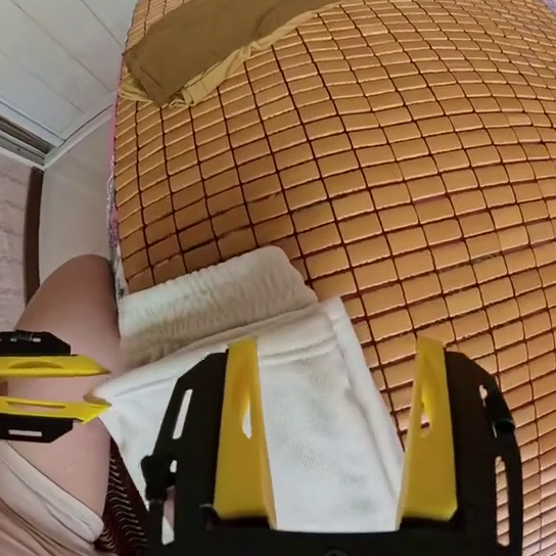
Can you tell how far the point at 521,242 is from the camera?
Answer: 22.8 centimeters
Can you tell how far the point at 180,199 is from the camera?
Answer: 30.8 centimeters
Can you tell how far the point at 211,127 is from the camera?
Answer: 31.6 centimeters
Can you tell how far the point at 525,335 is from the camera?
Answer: 21.5 centimeters
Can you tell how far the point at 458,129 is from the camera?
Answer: 25.8 centimeters
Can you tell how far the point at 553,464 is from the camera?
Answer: 17.7 centimeters
